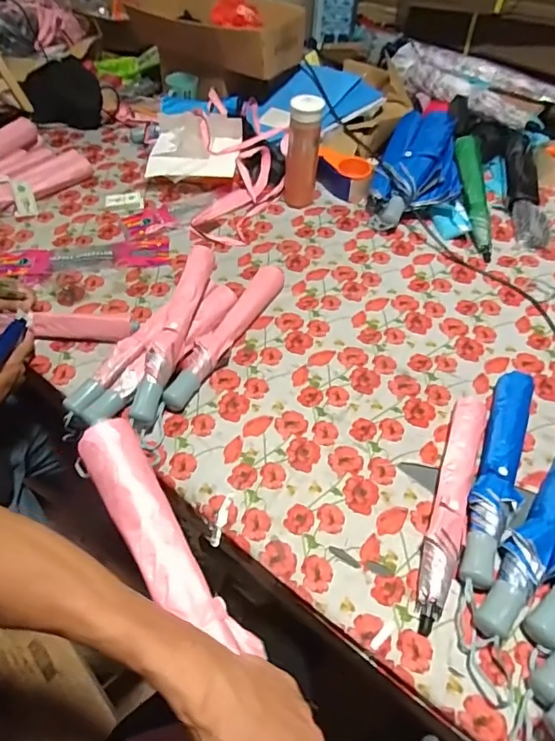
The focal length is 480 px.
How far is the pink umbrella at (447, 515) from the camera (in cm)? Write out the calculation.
Edges: (477, 395), (423, 636)
Physical size ≈ 32.3 cm
Size in the image = √((477 − 423)² + (636 − 395)²) = 247 px
Distance from the camera = focal length × physical size ÷ size in the image = 480 × 32.3 ÷ 247 = 62.8 cm
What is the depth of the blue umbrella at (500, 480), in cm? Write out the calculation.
Edges: (523, 373), (473, 587)
Physical size ≈ 30.2 cm
Size in the image = √((523 − 473)² + (587 − 373)²) = 220 px
Distance from the camera = focal length × physical size ÷ size in the image = 480 × 30.2 ÷ 220 = 65.9 cm
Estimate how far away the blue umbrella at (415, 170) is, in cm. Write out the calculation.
Edges: (447, 110), (376, 229)
Physical size ≈ 30.5 cm
Size in the image = √((447 − 376)² + (229 − 110)²) = 139 px
Distance from the camera = focal length × physical size ÷ size in the image = 480 × 30.5 ÷ 139 = 105.3 cm
